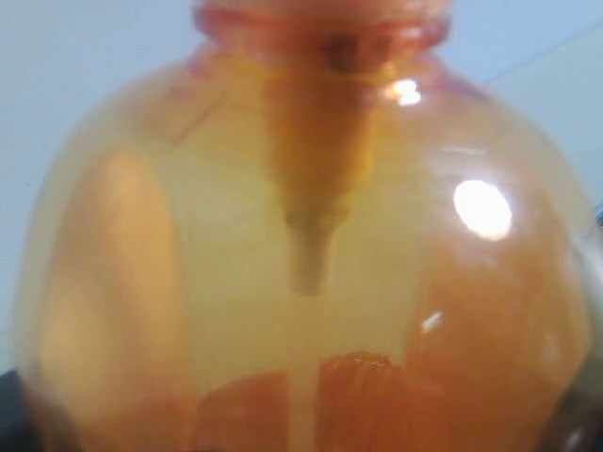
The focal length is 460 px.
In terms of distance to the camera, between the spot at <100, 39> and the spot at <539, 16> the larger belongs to the spot at <539, 16>.
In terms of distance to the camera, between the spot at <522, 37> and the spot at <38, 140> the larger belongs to the spot at <522, 37>.
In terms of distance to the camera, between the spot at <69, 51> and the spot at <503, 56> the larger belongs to the spot at <503, 56>.
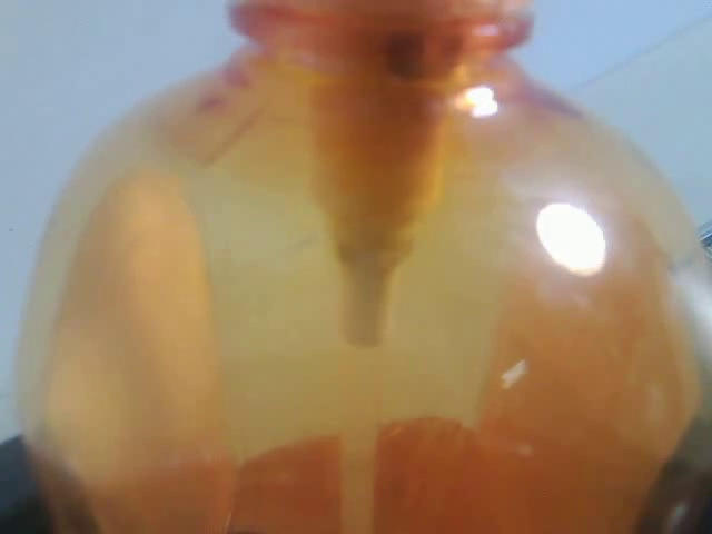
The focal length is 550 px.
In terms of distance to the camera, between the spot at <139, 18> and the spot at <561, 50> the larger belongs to the spot at <561, 50>.
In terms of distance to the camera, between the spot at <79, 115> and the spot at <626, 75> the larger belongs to the spot at <626, 75>.
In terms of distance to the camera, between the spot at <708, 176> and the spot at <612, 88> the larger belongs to the spot at <612, 88>.
